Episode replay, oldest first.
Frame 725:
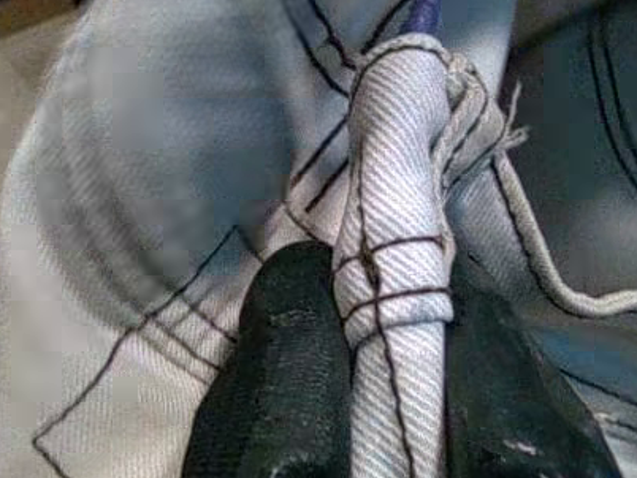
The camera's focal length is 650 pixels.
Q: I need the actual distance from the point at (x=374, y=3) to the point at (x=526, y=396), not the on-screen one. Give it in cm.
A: Around 6.6 cm, point to point.
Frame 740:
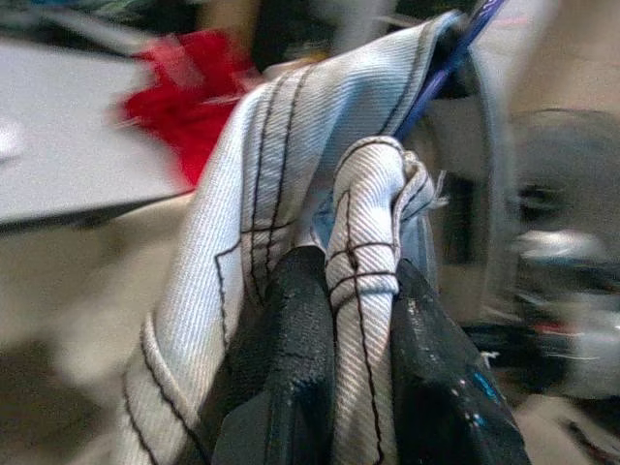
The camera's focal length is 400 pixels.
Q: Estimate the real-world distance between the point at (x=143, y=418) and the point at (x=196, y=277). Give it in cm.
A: Straight line: 2.7 cm.
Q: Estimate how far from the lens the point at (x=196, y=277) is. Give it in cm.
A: Maybe 8.0 cm.
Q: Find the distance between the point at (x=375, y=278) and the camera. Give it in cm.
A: 6.7 cm.
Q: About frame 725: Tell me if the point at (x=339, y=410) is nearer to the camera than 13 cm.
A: yes
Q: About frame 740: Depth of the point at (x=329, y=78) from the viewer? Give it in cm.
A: Somewhere near 9.6 cm.
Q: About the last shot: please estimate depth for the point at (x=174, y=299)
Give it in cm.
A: It's about 7.8 cm away.
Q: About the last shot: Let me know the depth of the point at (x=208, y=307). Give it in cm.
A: I'd say 8.0 cm.
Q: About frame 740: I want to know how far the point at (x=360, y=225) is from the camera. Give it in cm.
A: It's about 7.0 cm away.
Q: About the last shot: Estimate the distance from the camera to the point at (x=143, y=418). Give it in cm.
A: Roughly 7.2 cm.
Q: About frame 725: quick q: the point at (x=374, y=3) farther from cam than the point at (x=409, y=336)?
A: yes
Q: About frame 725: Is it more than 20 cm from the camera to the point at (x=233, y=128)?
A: no
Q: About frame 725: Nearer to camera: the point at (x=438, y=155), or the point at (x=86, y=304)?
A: Should be the point at (x=438, y=155).
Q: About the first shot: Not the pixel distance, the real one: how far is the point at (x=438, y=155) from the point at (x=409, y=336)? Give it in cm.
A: Roughly 2.2 cm.
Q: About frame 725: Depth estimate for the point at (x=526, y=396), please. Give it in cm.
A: 6.1 cm.
